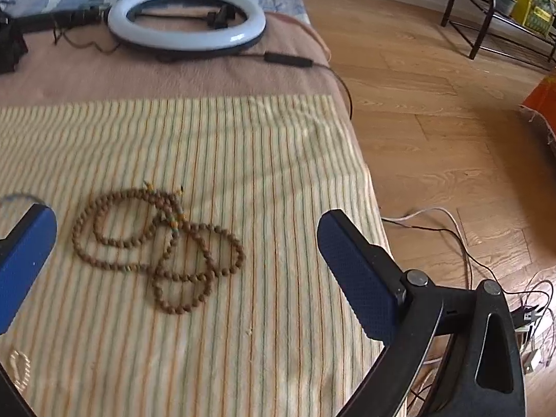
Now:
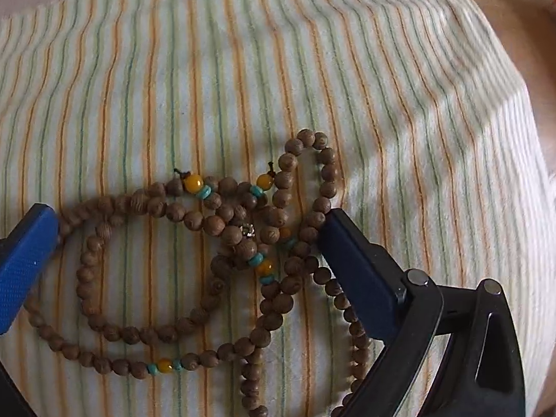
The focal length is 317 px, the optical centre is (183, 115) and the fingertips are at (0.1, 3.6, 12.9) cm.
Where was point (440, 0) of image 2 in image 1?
[309, 122]
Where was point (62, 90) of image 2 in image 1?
[100, 147]
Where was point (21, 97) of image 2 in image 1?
[79, 146]
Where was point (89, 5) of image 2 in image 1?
[117, 109]
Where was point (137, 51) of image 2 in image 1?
[136, 137]
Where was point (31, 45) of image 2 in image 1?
[85, 123]
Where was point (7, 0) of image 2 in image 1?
[69, 92]
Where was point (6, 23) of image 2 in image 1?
[71, 107]
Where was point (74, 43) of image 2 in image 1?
[107, 127]
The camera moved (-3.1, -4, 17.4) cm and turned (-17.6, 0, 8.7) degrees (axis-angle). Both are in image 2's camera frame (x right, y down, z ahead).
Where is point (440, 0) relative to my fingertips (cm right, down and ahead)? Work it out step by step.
Match in image 1: (309, 122)
Lens distortion: too large to triangulate
Depth by eye ≈ 14.0 cm
Right of the camera ≈ 16.1 cm
Down from the camera ≈ -7.2 cm
From the fingertips = (right, down, depth) − fingertips = (16.1, -7.2, 14.0) − (0.1, 3.6, 12.9) = (16.0, -10.8, 1.1) cm
Between the fingers? no
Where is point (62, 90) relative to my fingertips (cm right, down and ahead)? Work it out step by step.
Match in image 1: (100, 147)
Lens distortion: small
With the camera's turn undone = (100, 147) rotated by (17.6, 0, -8.7) degrees = (98, 61)
Parallax in x = 98 − 62 = 36 px
Pixels from centre = 98 − 183 = -85 px
Depth = (focal length × move right − pixels from centre × move ahead) / parallax = (317 × (-3.1) − (-85) × 17.4) / 36 = (-982.7 − (-1479)) / 36 = 496.3 / 36 = 13.8 cm
Right of the camera ≈ -5.6 cm
Down from the camera ≈ -1.1 cm
From the fingertips = (right, down, depth) − fingertips = (-5.6, -1.1, 13.8) − (0.1, 3.6, 12.9) = (-5.7, -4.7, 0.9) cm
Between the fingers? no
